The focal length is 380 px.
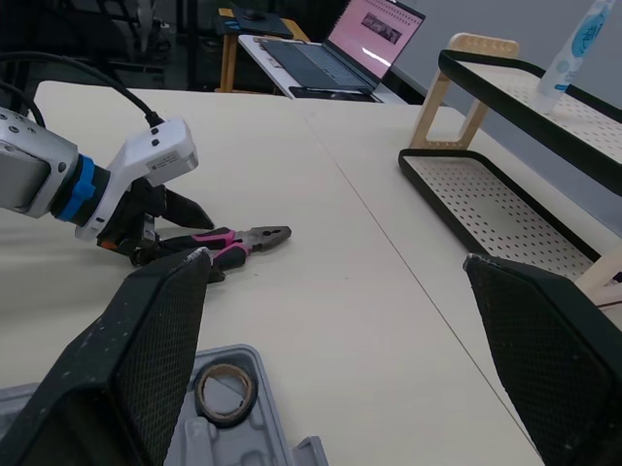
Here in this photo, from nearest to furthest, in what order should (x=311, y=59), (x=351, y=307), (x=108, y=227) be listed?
(x=108, y=227)
(x=351, y=307)
(x=311, y=59)

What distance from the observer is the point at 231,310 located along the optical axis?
0.324 m

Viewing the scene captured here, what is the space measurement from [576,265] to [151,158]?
488 mm

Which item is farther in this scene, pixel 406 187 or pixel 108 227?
pixel 406 187

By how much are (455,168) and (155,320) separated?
588 mm

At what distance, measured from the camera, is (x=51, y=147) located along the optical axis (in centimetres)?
26.4

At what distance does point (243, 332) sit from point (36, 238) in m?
0.205

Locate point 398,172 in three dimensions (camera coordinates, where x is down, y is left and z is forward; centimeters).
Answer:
(-10.1, -13.5, 57.5)

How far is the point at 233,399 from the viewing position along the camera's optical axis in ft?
0.851

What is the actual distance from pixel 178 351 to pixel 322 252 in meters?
0.327

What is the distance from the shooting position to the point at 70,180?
0.895 ft

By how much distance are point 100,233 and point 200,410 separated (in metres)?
0.153

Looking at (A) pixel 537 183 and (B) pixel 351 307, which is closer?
(B) pixel 351 307

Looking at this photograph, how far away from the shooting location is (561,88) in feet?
1.245

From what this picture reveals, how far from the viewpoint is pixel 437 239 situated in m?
0.469

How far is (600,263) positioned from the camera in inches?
12.90

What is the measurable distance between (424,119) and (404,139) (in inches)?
5.84

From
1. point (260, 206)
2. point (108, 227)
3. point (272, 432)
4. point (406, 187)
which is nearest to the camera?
point (272, 432)

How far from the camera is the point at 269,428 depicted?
0.809 feet

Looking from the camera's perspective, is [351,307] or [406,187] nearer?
[351,307]

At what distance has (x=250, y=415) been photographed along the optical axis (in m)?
0.255

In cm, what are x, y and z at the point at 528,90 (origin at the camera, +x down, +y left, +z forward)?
(-18.0, -26.3, 45.1)

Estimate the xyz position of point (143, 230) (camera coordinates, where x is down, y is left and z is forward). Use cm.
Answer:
(-0.7, 13.2, 30.1)
